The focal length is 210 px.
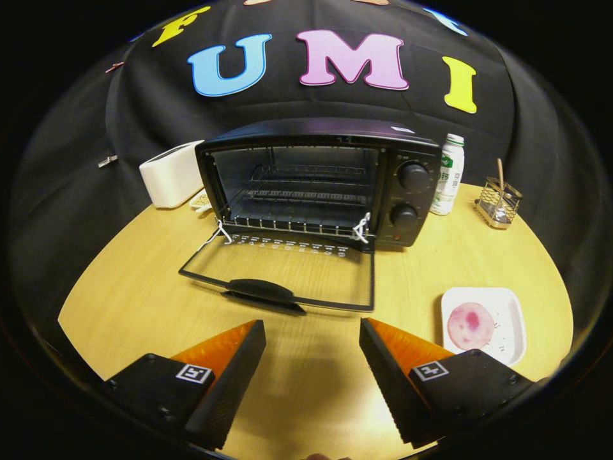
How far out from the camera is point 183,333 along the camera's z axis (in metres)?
0.21

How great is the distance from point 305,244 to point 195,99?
71.6cm

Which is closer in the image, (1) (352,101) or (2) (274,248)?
(2) (274,248)

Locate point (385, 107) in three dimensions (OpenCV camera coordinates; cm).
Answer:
(25.1, -46.3, 53.2)

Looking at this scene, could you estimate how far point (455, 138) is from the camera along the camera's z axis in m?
0.29

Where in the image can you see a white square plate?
[509,313]

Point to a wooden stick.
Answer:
(500, 175)

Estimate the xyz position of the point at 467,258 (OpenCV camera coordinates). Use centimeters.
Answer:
(27.7, 5.3, 27.9)

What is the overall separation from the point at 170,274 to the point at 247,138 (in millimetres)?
281

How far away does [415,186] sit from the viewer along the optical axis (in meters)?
0.22

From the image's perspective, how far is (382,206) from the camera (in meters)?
0.27

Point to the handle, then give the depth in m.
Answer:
[261,290], 0.220 m

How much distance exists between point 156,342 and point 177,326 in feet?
0.17

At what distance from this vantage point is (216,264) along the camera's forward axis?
31.4 cm

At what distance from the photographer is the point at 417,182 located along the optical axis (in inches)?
8.40

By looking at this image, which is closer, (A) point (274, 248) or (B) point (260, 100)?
(A) point (274, 248)

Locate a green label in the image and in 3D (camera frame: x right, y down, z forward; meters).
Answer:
[447, 160], at (0.276, -0.162, 0.325)

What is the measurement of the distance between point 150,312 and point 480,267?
1.799ft

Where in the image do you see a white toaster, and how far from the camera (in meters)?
[172,174], 0.434 meters

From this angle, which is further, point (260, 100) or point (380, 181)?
point (260, 100)

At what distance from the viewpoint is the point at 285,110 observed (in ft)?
1.88

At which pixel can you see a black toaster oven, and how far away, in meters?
(404, 191), 0.238 meters

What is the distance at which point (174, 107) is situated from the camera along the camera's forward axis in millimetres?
531
